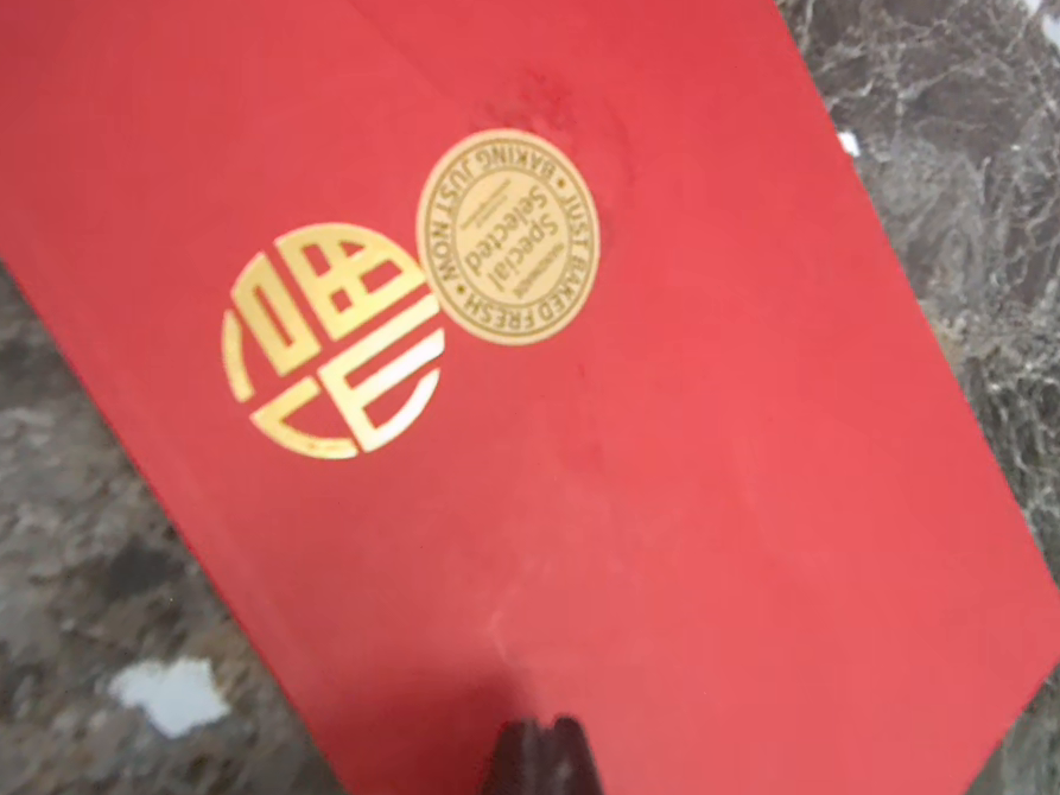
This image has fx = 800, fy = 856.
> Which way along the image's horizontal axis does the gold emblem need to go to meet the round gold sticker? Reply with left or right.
right
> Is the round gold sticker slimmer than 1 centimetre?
nope
